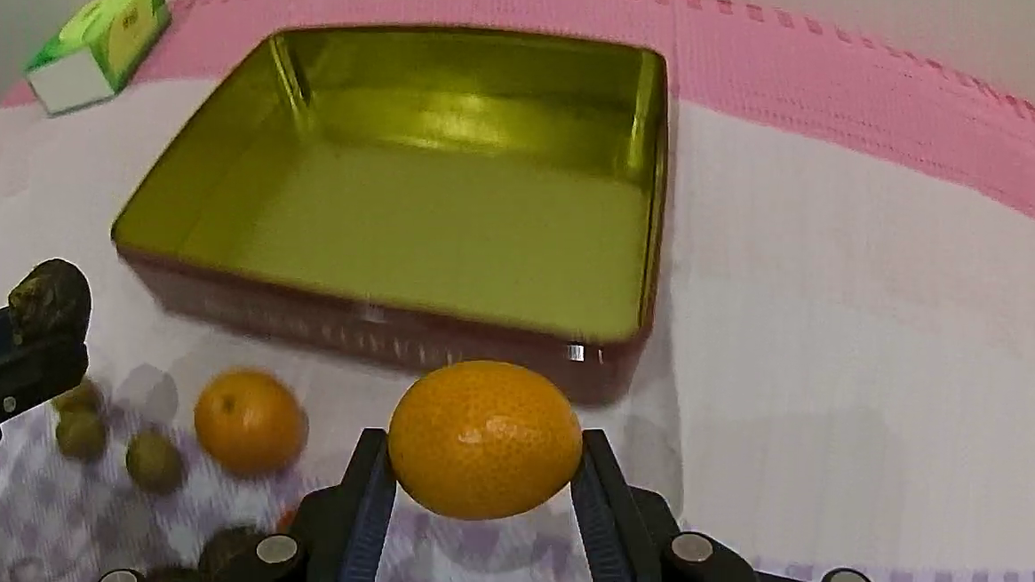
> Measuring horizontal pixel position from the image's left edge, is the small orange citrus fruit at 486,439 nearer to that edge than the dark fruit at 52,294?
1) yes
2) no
2) no
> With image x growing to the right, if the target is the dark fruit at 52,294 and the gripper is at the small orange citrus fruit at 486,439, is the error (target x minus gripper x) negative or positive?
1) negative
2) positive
1) negative
